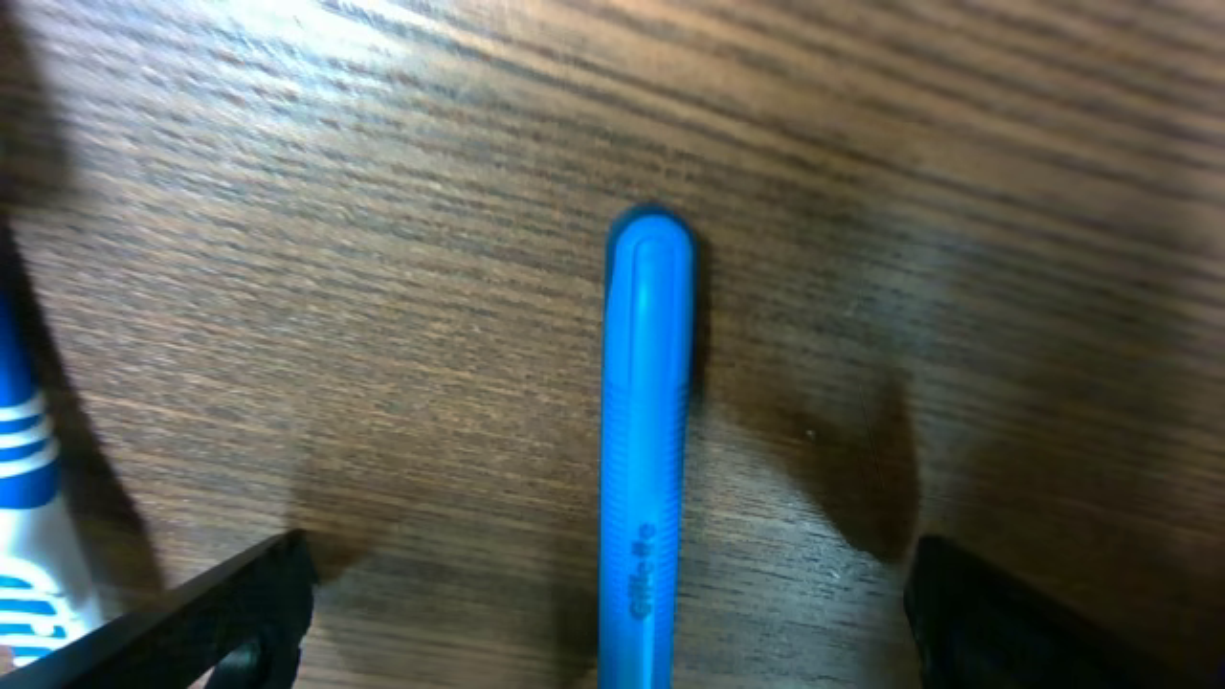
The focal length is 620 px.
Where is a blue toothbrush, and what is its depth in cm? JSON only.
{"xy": [647, 280], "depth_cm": 7.0}
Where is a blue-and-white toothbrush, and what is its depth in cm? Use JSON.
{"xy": [48, 596], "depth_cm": 8.6}
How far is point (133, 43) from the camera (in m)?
0.068
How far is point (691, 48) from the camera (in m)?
0.070
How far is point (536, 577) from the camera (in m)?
0.100
